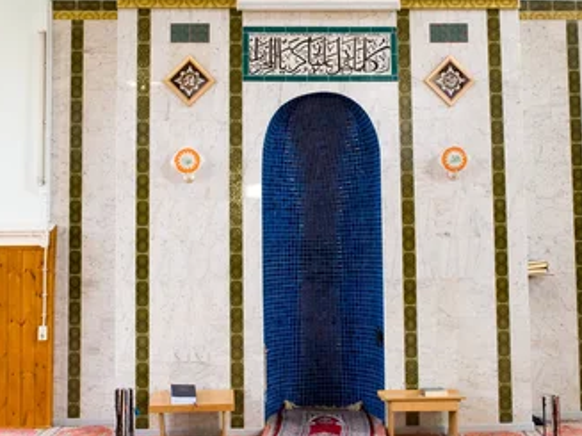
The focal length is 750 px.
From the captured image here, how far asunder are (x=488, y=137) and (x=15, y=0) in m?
3.64

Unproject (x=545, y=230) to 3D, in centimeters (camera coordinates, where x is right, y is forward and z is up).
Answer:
(189, 553, -9)

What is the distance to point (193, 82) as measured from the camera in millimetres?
5156

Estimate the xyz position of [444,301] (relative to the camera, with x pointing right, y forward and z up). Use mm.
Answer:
(1045, 5134, -568)

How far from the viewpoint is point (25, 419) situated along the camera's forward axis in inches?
217

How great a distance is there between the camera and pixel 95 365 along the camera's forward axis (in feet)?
18.2

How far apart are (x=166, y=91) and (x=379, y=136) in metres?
1.50

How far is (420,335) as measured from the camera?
5.13 metres

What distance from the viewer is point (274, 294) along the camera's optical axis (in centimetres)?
543

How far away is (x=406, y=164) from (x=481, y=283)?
3.15ft

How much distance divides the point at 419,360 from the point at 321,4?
2.51 m

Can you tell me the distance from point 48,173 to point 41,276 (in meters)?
0.74

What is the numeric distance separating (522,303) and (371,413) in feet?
4.35

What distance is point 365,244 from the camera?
17.8 feet

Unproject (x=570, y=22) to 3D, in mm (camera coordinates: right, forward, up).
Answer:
(2110, 5535, 1477)

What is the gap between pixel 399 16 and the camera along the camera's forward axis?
517 centimetres

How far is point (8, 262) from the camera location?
18.0 feet

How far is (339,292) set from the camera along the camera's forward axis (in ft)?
18.7
